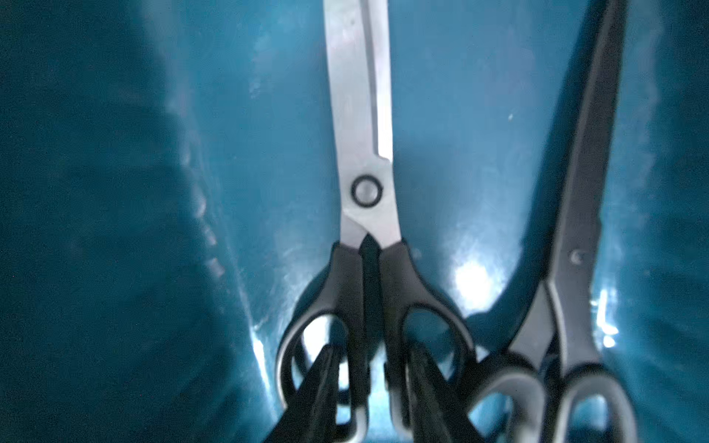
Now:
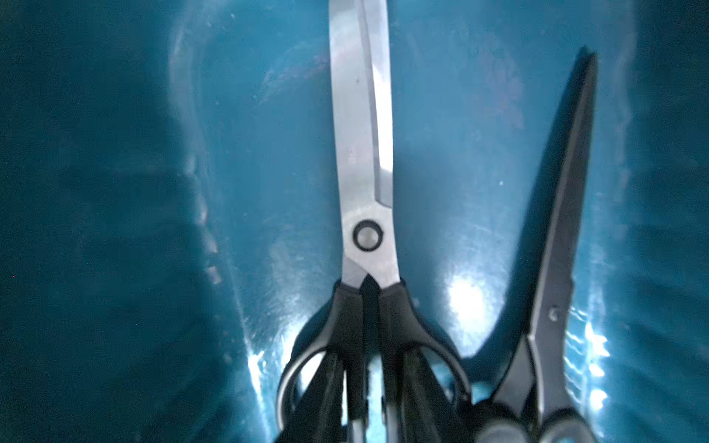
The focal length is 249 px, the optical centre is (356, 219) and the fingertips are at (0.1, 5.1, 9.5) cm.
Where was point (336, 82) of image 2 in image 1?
[331, 35]
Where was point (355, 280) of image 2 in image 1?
[354, 239]
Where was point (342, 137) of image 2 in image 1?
[338, 90]
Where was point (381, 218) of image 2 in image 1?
[380, 172]
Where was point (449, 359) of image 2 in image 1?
[452, 319]
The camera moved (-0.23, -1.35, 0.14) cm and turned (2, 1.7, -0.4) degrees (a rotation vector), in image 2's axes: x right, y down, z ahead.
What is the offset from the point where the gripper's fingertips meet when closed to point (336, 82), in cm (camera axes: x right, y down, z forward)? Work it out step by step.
In image 1: (331, 35)
Lens distortion: small
Without the rotation = (331, 35) rotated by (-2, -1.7, 0.4) degrees = (325, 47)
Parallax in y = 47 - 82 = -35 px
Pixels from centre = 47 - 219 = -172 px
Depth = (focal length * move down - pixels from centre * move ahead) / parallax = (249 * (-1.35) - (-172) * 0.14) / (-35) = (-336.15 - (-24.08)) / (-35) = -312.07 / (-35) = 8.9 cm
Right of the camera ≈ -0.7 cm
Down from the camera ≈ -4.6 cm
From the fingertips = (right, down, depth) - fingertips = (-0.7, -4.6, 8.9) - (0.1, 5.1, 9.5) = (-0.8, -9.7, -0.6) cm
Between the fingers? no
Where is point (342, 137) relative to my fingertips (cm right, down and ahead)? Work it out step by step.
In image 1: (338, 90)
Lens distortion: small, but non-square pixels can throw off triangulation
Depth ≈ 8.7 cm
Right of the camera ≈ -0.5 cm
Down from the camera ≈ -2.7 cm
From the fingertips = (right, down, depth) - fingertips = (-0.5, -2.7, 8.7) - (0.1, 5.1, 9.5) = (-0.6, -7.8, -0.8) cm
Between the fingers? no
